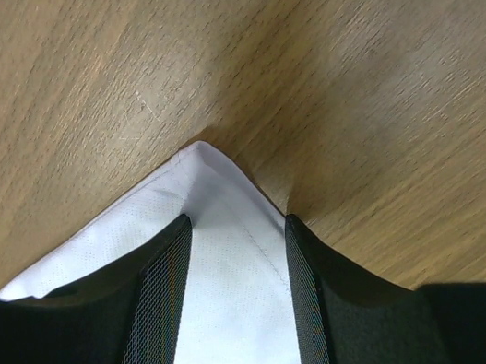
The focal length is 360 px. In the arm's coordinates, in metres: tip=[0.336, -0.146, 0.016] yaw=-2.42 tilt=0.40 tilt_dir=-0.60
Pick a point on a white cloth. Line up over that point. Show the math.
White cloth: pixel (236, 346)
Where the gripper would land: (236, 218)
Error right in the picture: about -0.003 m
Error up in the picture: about -0.085 m
Picture right, in the arm's axes = (cos(yaw), sin(yaw)) = (cos(-2.42), sin(-2.42)) = (-0.751, -0.661)
Picture up, in the arm's axes = (-sin(yaw), cos(yaw)) = (0.661, -0.751)
Move = error right * picture right + error up * picture up = -0.003 * (-0.751, -0.661) + (-0.085) * (0.661, -0.751) = (-0.054, 0.066) m
Target = tip + move = (0.336, -0.146) + (-0.054, 0.066) = (0.282, -0.080) m
Distance to move = sqrt((-0.054)^2 + 0.066^2) = 0.085 m
Lined up to begin with (within 0.02 m)? 0.085 >= 0.02, so no
